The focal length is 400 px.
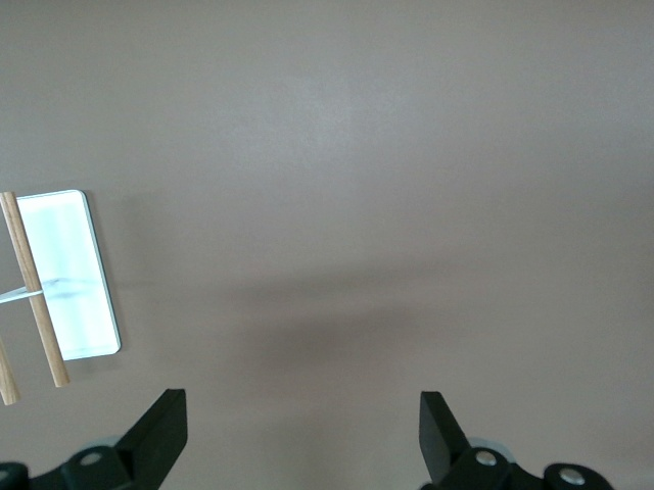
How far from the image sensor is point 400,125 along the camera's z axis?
530 mm

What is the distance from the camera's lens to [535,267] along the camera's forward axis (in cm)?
56.5

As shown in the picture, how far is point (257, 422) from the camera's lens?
606 mm

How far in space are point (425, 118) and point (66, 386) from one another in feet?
2.147

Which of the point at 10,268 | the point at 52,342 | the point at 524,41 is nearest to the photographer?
the point at 52,342

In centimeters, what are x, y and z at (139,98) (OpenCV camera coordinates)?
(-25.4, -20.1, 52.3)

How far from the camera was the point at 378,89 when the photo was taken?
0.523 meters

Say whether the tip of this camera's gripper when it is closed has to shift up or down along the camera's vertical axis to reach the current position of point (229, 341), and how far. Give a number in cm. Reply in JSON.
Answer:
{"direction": "down", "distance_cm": 7.3}

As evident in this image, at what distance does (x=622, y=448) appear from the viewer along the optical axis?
0.615 meters

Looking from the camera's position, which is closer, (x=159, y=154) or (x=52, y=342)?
(x=52, y=342)

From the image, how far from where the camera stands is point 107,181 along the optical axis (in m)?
0.542

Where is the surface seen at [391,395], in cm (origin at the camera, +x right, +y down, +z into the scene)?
(9.3, 22.2, 59.8)

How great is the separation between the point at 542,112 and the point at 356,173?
0.262 meters

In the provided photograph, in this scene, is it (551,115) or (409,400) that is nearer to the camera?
(551,115)

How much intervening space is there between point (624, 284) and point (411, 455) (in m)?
0.409

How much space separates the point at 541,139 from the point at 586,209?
12.0cm

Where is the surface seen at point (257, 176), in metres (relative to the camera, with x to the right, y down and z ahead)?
(-0.100, -0.100, 0.542)

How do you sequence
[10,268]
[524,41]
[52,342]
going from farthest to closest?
1. [10,268]
2. [524,41]
3. [52,342]

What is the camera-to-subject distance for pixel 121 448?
114mm

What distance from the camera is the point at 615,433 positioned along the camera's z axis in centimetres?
61.1

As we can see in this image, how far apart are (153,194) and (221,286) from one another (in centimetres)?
15.8

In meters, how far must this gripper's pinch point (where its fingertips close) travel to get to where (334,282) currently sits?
0.404

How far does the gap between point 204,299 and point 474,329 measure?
0.396 m

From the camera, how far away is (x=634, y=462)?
61.9cm

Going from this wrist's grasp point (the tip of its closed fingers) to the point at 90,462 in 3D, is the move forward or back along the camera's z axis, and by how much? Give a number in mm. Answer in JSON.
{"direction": "back", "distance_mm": 63}

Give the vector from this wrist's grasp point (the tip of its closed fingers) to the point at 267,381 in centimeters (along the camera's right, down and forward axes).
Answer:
(-8.4, 13.6, 43.0)
